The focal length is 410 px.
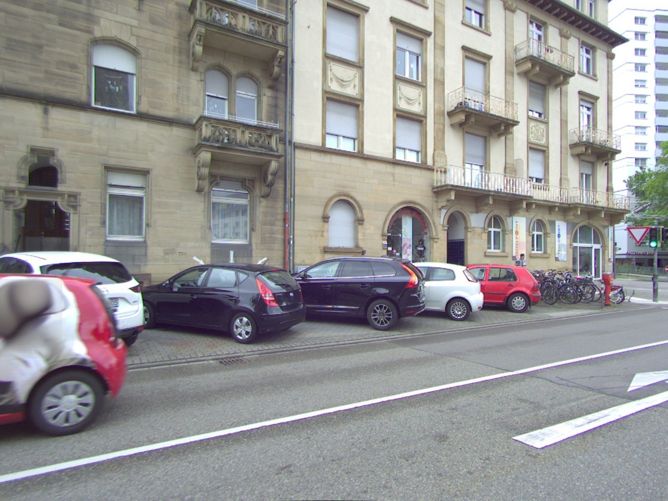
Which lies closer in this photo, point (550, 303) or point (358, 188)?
point (550, 303)

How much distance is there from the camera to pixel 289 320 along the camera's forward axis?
8.41 metres

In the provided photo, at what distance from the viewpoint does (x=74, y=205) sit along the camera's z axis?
38.6 ft

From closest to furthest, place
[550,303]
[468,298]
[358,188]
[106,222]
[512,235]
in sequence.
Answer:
[468,298] → [106,222] → [550,303] → [358,188] → [512,235]

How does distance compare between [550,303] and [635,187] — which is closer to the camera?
[550,303]

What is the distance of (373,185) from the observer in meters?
17.2

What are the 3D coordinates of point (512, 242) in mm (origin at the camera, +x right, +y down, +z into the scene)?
(9480, -397, 21840)

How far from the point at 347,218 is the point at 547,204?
44.0 feet

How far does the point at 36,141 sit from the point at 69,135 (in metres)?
0.82

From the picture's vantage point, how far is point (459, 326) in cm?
1027

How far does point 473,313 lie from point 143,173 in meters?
10.8

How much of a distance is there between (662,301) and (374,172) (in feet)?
39.3

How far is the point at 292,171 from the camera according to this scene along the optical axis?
50.1ft

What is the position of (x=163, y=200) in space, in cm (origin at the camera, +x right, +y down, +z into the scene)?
(-537, -153, 1291)

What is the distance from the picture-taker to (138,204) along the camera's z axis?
43.2 feet

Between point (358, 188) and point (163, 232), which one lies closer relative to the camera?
point (163, 232)

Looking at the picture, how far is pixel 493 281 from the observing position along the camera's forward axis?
43.2 feet

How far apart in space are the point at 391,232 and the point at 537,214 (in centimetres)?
837

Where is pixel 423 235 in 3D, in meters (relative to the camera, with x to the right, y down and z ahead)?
(4.19, -0.67, 19.30)

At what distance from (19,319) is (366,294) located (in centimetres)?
701

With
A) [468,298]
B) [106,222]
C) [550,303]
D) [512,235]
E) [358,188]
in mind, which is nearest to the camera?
[468,298]

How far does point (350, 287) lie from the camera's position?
32.4 ft

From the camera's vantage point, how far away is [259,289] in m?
8.08
